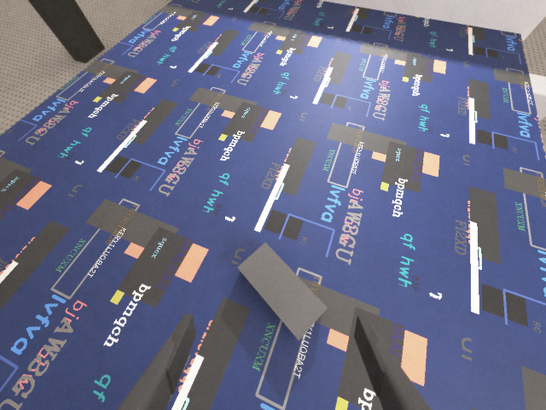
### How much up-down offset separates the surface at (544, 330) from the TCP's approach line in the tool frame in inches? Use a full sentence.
In the end effector frame, the vertical misalignment between the approach axis and the surface at (544, 330) is 1.8 inches down.

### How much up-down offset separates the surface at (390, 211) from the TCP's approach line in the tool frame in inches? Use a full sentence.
In the end effector frame, the vertical misalignment between the approach axis and the surface at (390, 211) is 1.1 inches up.

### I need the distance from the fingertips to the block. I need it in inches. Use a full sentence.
The distance from the fingertips to the block is 1.9 inches.

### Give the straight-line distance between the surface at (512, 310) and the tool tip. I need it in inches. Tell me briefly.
Distance from the fingertips to the surface at (512, 310): 8.3 inches.

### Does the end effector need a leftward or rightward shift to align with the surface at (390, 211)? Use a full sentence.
To line up with the surface at (390, 211), the gripper must shift right.

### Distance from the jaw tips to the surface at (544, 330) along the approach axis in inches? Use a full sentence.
Ignoring sideways offset, the surface at (544, 330) is ahead of the fingertips along the tool axis by 1.5 inches.

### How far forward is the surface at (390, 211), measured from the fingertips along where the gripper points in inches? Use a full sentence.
Measured along the approach axis, the fingertips are short of the surface at (390, 211) by 4.6 inches.

